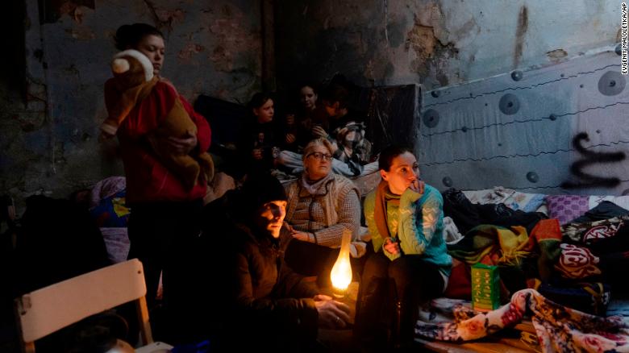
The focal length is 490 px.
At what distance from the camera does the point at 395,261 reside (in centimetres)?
307

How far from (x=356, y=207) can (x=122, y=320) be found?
2.39 metres

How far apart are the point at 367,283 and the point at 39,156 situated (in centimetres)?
396

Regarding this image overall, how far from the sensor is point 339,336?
9.37 feet

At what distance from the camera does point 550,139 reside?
4.59m

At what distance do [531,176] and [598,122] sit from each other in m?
0.76

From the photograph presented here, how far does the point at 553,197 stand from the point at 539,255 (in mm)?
1340

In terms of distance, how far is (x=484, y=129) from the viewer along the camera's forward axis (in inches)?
196

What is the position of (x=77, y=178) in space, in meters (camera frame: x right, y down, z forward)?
(-2.57, 0.02, 5.36)

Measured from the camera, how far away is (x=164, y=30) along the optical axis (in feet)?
19.7

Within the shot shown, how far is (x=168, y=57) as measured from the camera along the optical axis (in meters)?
6.03

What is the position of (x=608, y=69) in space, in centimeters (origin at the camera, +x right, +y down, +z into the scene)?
(252, -92, 423)

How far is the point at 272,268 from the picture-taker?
266 centimetres

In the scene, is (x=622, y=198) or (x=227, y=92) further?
(x=227, y=92)

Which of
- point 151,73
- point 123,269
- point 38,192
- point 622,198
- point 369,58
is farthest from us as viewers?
point 369,58

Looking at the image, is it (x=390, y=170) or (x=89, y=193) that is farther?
(x=89, y=193)

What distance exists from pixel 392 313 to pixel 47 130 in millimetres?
4238

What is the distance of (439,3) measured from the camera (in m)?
5.35

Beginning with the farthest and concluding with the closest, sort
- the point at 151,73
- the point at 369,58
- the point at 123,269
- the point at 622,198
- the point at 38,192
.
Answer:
the point at 369,58 > the point at 38,192 > the point at 622,198 > the point at 151,73 > the point at 123,269

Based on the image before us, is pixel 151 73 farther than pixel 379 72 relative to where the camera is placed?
No

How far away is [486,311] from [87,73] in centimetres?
465

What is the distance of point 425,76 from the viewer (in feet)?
18.2

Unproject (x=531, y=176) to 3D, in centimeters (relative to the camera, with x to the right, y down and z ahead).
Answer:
(208, 0, 473)
